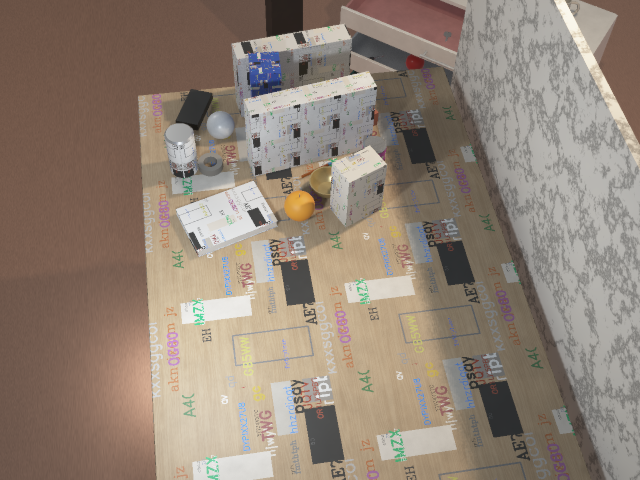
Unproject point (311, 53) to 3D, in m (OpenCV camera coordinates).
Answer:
(-0.020, -0.440, 1.973)

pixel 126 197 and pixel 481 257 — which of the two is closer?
pixel 481 257

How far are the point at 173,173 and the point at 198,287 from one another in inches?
12.56

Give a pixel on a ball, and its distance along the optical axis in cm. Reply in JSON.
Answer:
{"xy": [220, 125], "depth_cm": 197.7}

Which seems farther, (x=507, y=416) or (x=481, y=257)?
(x=481, y=257)

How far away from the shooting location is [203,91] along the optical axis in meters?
2.094

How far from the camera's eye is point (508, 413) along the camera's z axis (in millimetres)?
1622

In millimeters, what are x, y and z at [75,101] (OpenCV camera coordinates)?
(-990, -561, 3389)

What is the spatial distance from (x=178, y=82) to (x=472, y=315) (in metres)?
2.103

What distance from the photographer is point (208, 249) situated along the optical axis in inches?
71.69

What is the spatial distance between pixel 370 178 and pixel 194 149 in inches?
16.40

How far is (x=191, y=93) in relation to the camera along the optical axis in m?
2.089

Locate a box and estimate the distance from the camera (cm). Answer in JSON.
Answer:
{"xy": [309, 122], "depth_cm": 187.7}

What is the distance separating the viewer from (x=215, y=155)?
6.469 feet

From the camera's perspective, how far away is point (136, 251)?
9.711 ft

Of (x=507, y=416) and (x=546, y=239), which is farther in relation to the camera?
(x=546, y=239)

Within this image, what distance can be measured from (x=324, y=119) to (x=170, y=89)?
1713 millimetres

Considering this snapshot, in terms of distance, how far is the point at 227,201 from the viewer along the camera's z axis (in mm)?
1890

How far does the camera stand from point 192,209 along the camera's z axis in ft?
6.148
